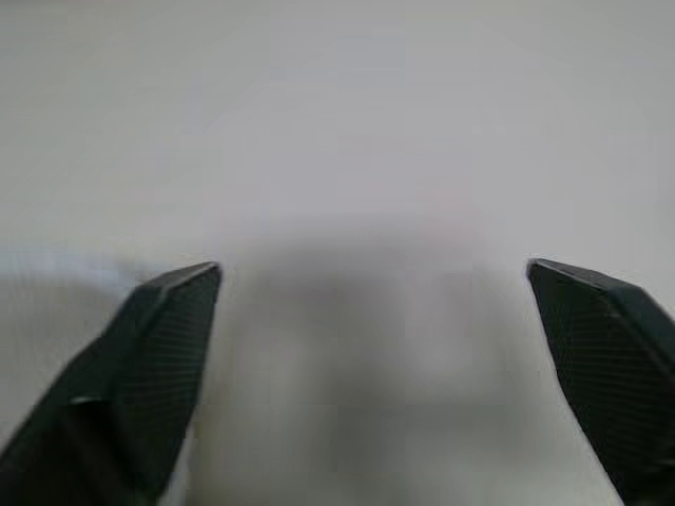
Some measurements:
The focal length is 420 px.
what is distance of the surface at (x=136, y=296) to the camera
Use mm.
72
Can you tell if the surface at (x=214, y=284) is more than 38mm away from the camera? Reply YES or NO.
YES
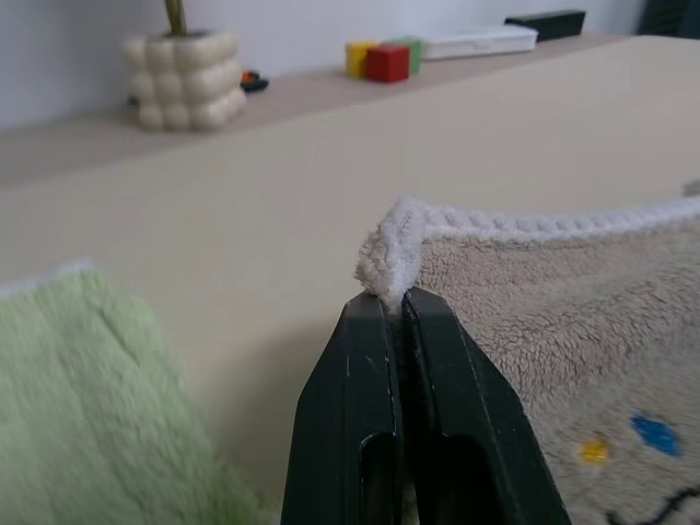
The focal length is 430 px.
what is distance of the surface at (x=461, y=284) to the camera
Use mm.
112
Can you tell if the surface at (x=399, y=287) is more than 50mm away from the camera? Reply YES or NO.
YES
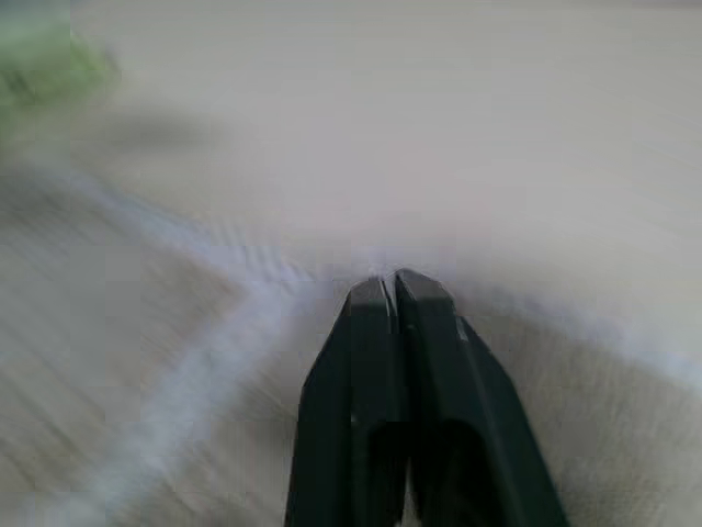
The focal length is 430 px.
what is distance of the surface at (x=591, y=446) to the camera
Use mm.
83
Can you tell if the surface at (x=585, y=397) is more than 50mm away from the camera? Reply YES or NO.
YES
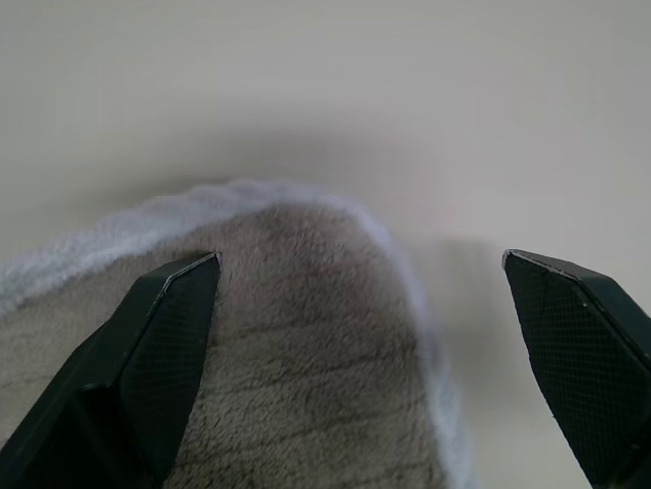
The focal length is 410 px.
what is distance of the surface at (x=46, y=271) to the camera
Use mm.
101
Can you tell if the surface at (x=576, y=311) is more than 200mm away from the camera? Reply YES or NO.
NO
